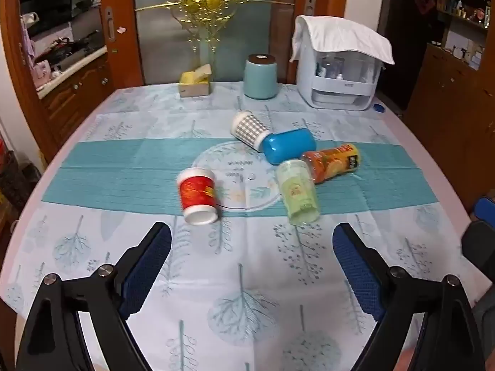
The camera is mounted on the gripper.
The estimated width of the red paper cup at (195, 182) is 0.055 metres.
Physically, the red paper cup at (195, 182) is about 0.096 metres in length.
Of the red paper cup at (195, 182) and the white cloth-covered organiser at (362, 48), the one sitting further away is the white cloth-covered organiser.
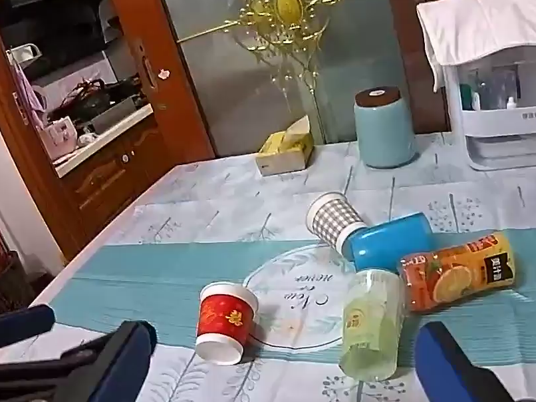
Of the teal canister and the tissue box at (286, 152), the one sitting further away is the tissue box.
